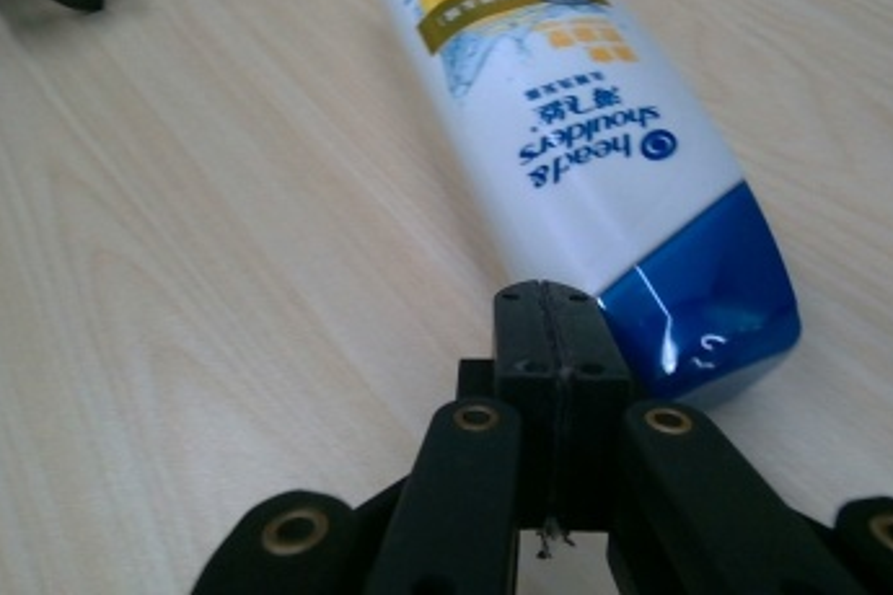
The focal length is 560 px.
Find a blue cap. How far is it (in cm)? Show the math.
Position in the image: (700, 309)
Edges: (670, 237), (731, 369)
Apparent span = √((731 − 670)² + (369 − 237)²) = 145 px
True span ≈ 2.8 cm
Distance = focal length × true span / apparent span = 560 × 2.8 / 145 = 10.8 cm
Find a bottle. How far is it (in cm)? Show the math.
Position in the image: (612, 190)
Edges: (482, 208), (700, 107)
Apparent span = √((700 − 482)² + (208 − 107)²) = 240 px
True span ≈ 5.4 cm
Distance = focal length × true span / apparent span = 560 × 5.4 / 240 = 12.6 cm
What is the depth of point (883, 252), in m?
0.14
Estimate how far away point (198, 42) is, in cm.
20.5
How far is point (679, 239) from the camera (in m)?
0.11
